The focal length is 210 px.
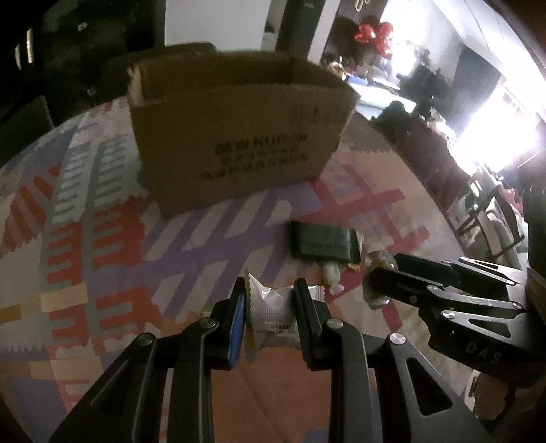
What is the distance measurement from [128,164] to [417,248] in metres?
0.485

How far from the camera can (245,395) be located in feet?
0.508

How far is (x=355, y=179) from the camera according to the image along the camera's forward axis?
330mm

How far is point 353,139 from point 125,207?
0.440m

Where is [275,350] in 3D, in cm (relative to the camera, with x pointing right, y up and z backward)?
(0.5, -11.7, -18.4)

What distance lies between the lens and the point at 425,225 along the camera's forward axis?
0.318m

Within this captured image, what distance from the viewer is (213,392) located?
0.493 ft

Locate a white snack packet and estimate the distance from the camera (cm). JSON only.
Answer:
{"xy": [273, 312], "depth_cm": 10.3}

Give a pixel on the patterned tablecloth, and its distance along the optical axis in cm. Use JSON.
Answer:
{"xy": [102, 259], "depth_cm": 18.8}

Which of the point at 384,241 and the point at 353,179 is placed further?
the point at 353,179

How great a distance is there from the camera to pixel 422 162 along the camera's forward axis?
472 millimetres

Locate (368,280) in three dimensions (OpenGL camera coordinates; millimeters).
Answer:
(69, -34, -134)

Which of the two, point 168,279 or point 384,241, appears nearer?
point 168,279

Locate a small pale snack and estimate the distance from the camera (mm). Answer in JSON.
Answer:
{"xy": [331, 274], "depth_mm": 221}

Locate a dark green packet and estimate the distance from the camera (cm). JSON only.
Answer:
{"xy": [324, 242], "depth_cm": 23.8}

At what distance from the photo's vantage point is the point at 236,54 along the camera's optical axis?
20.2cm

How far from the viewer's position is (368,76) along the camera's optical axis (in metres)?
1.842

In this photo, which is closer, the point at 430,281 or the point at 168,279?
the point at 430,281

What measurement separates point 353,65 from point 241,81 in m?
2.585

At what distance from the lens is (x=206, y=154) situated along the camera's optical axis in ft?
0.573

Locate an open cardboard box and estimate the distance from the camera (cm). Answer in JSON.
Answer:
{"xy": [235, 133], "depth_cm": 16.9}

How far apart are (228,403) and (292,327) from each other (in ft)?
0.425
